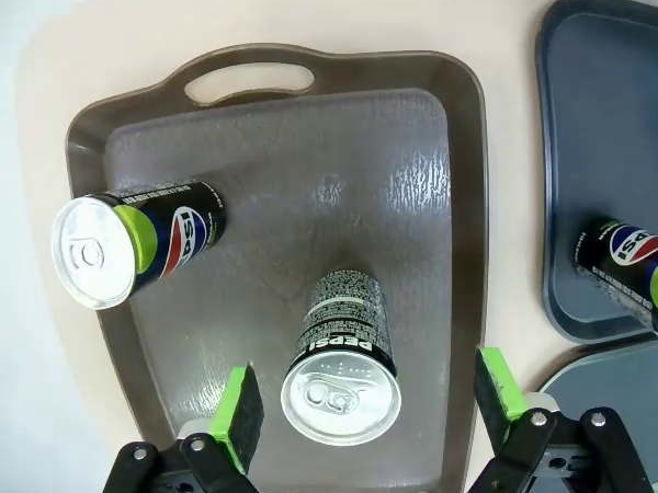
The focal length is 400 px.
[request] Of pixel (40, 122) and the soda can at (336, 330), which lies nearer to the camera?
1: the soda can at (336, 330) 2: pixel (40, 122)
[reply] 1
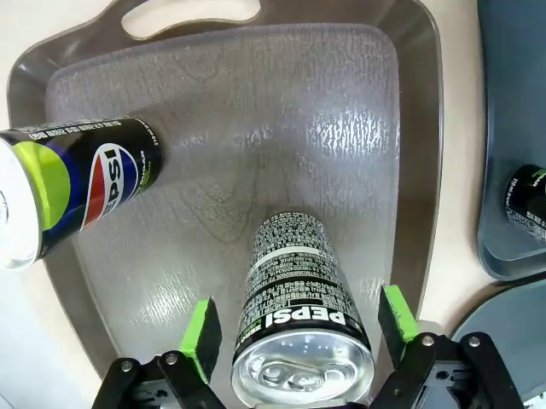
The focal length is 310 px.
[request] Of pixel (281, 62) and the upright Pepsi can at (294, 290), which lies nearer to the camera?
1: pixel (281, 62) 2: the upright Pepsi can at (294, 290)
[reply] 2
